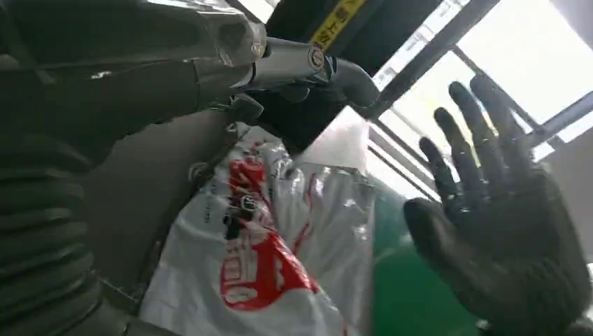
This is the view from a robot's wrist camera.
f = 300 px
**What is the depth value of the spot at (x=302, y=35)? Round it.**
The depth is 0.45 metres.

